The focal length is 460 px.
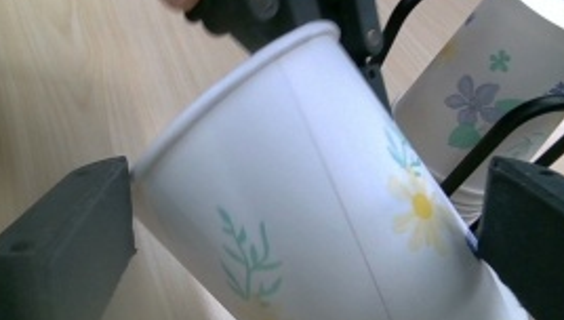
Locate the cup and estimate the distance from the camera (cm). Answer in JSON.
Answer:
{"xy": [327, 247], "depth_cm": 9.4}

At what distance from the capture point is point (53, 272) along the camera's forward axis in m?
0.06

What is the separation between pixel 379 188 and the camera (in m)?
0.10

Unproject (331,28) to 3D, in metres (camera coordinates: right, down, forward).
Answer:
(0.011, -0.030, 0.103)

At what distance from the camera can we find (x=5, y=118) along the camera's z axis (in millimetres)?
248

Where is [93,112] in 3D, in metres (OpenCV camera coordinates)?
(-0.113, -0.028, 0.269)

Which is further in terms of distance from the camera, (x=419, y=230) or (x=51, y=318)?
(x=419, y=230)

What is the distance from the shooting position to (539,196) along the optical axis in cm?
7.7

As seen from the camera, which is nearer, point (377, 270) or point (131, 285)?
point (377, 270)

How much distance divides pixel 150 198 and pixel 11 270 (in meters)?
0.03

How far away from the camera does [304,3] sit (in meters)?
0.11

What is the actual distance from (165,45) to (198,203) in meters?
0.26

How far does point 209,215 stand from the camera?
3.77 inches

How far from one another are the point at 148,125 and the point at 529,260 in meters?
0.23

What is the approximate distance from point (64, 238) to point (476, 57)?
17.4 cm

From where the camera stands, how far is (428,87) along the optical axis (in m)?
0.21

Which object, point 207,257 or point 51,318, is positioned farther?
point 207,257

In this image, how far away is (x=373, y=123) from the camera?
10.2 centimetres
